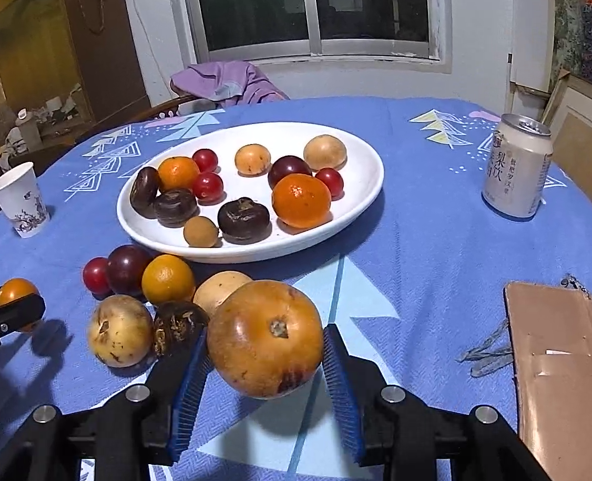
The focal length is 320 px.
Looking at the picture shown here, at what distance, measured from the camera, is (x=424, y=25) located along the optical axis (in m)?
1.117

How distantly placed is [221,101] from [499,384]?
1.148 meters

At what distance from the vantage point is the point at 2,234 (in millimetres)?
323

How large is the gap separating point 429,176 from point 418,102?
0.283 metres

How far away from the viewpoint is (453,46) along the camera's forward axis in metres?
1.051

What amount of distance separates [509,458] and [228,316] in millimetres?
97

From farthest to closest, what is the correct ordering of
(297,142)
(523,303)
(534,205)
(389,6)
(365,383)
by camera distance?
1. (389,6)
2. (297,142)
3. (534,205)
4. (523,303)
5. (365,383)

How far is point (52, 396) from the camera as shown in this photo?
0.155 m

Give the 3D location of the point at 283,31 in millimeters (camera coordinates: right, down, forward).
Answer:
(-37, -947, 1246)

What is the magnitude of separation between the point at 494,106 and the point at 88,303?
1570 mm

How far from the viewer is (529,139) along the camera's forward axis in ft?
0.720

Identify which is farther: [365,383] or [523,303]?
[523,303]

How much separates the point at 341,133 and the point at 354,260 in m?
0.175

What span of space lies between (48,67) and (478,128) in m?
1.688

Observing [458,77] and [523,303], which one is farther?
[458,77]

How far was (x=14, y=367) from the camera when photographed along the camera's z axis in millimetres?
168

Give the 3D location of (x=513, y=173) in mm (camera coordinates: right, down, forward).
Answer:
(198, -62, 241)

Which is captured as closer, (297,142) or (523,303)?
(523,303)

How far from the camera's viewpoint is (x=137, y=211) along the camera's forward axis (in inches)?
10.93

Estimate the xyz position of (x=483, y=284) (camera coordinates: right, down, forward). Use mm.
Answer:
(139, 31, 208)

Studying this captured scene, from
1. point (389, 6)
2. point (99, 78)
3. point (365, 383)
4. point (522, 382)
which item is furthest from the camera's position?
point (389, 6)

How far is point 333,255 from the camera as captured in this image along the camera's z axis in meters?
0.247

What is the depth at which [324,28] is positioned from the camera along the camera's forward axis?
3.932 ft
